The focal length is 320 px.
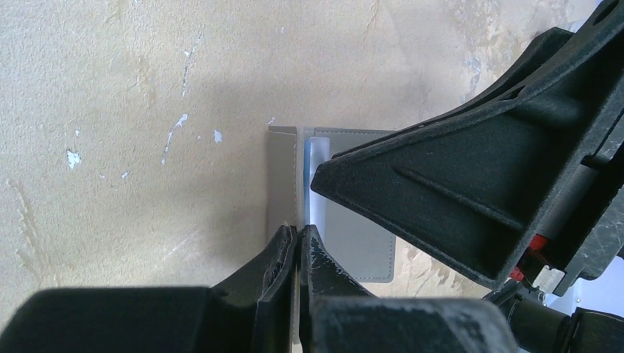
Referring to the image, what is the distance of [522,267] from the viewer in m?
0.115

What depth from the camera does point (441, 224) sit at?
12.0 centimetres

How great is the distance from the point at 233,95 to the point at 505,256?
161 millimetres

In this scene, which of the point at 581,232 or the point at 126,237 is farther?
the point at 126,237

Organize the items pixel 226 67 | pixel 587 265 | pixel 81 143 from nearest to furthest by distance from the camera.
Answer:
pixel 587 265 < pixel 81 143 < pixel 226 67

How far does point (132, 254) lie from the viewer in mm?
169

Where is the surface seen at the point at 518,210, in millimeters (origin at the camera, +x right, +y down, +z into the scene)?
(69, 11, 107)

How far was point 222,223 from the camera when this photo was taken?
0.196 metres

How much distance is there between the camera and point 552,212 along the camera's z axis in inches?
4.31

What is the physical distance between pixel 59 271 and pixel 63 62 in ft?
0.326

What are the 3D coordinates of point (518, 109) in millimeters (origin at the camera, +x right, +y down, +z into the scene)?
(66, -23, 103)

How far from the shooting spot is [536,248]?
115 mm

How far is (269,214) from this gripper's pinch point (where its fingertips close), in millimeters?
69

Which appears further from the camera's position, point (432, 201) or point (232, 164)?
point (232, 164)

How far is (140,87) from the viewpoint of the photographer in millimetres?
162

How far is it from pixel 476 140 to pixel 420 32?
0.203 metres

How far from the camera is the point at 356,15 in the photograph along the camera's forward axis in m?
0.234

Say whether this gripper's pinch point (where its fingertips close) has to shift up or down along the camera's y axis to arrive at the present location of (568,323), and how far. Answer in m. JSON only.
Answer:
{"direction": "down", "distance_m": 0.144}

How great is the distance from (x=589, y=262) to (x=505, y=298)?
1.255 ft

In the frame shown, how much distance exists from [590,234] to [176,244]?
188mm

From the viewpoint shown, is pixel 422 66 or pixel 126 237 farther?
pixel 422 66

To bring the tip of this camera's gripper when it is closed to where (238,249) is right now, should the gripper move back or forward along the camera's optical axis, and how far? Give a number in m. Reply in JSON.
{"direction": "forward", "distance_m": 0.056}

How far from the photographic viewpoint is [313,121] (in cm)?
22.4

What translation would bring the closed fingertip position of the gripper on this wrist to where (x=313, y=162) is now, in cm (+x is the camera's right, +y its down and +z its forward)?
(0.6, -3.3, 0.2)

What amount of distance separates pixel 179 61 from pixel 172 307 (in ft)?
0.559

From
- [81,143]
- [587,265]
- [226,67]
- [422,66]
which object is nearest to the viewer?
[587,265]

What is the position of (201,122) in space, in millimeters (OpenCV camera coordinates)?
(-66, -33, 182)
